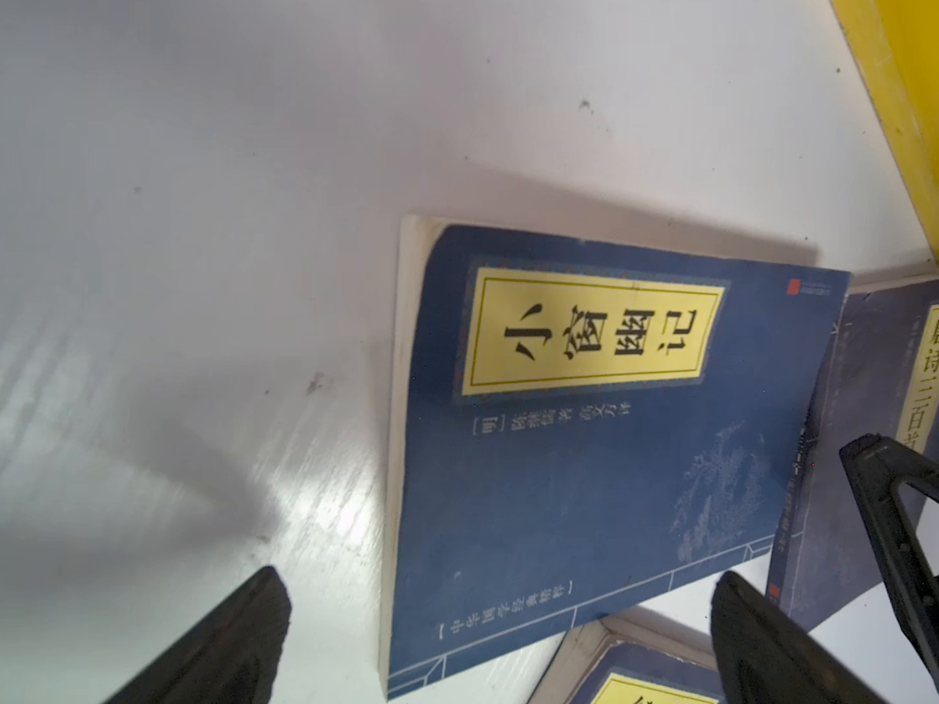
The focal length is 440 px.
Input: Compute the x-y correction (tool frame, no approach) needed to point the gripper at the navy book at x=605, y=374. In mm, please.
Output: 32 mm right and 19 mm up
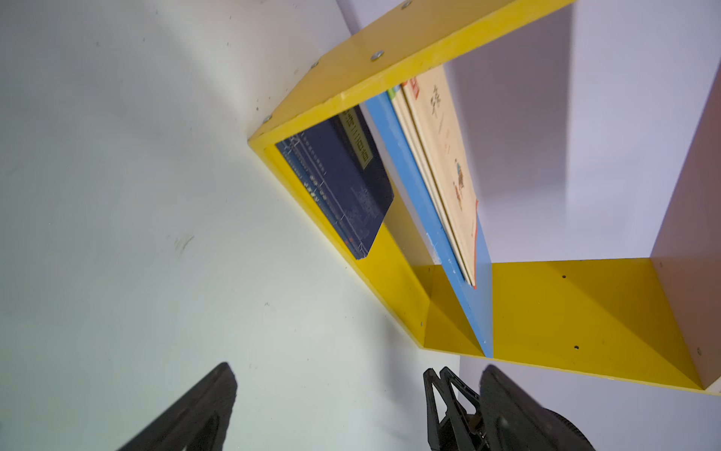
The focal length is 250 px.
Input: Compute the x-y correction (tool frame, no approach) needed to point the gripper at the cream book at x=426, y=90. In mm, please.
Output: 66 mm right and 91 mm up
